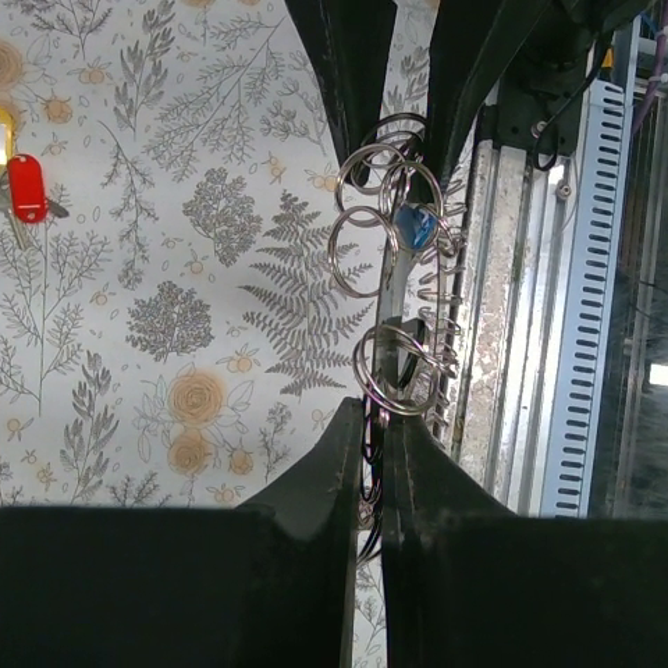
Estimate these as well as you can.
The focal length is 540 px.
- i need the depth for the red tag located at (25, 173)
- 38.4 centimeters or so.
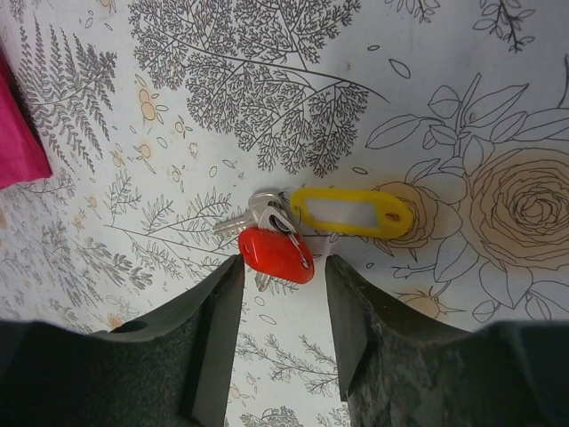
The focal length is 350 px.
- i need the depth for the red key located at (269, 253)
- 15.3 centimeters or so.
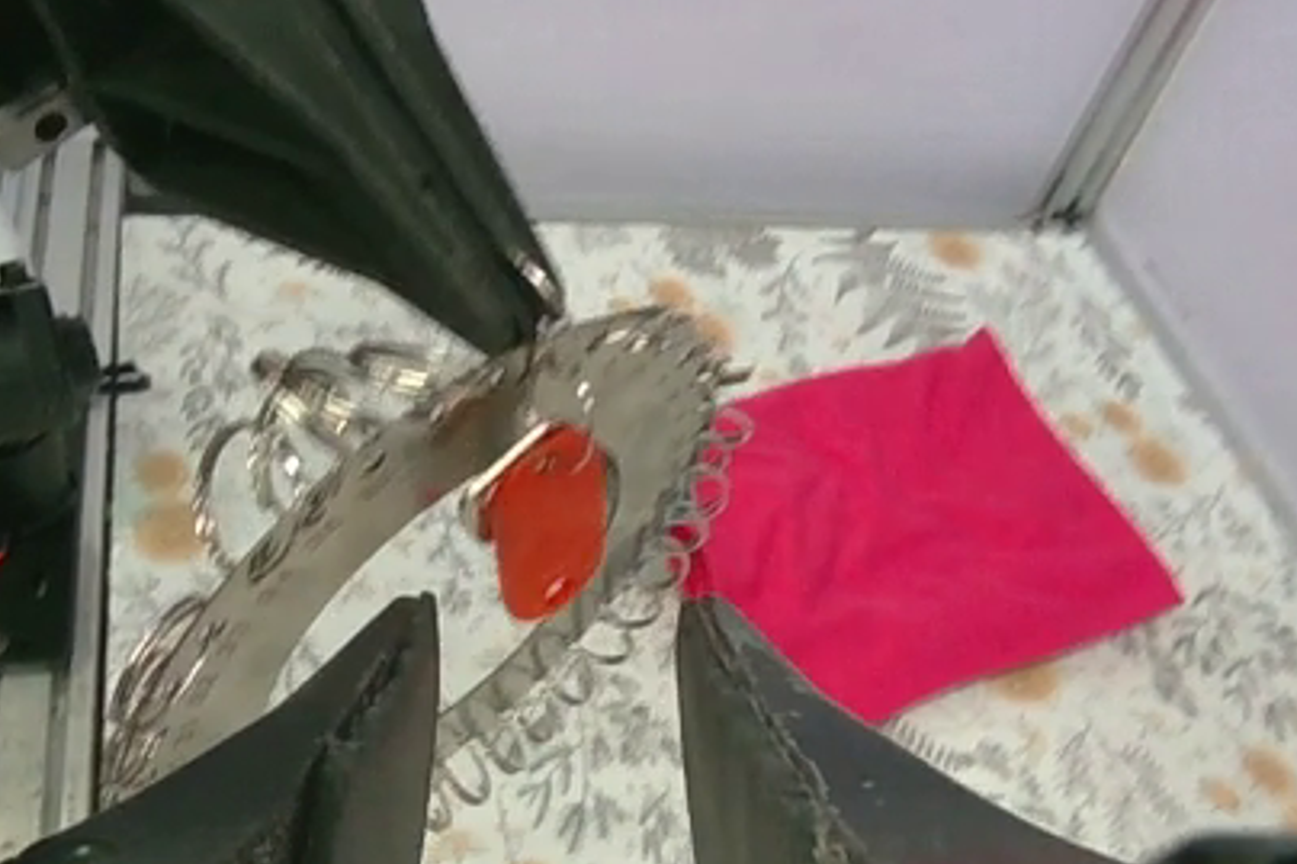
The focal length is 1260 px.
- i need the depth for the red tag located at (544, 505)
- 20.0 centimeters or so.
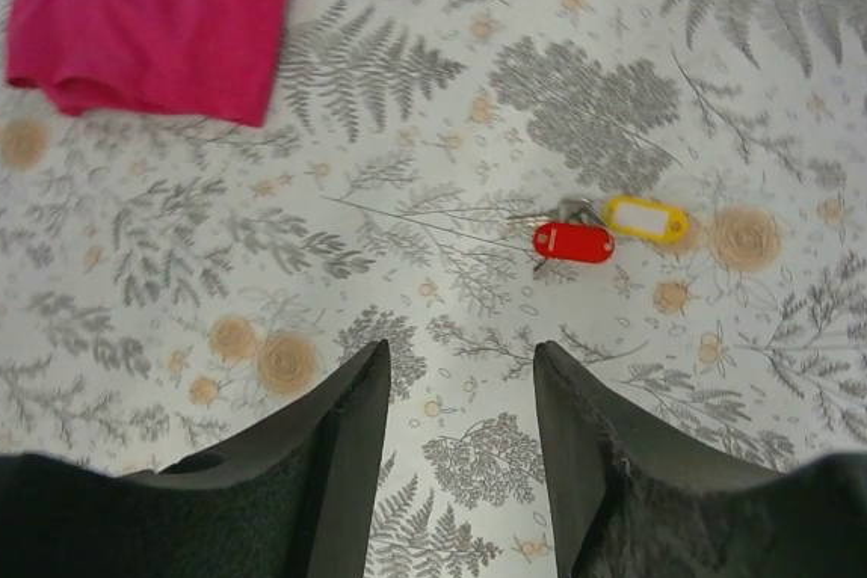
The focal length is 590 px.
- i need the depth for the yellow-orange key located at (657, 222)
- 34.6 centimeters or so.
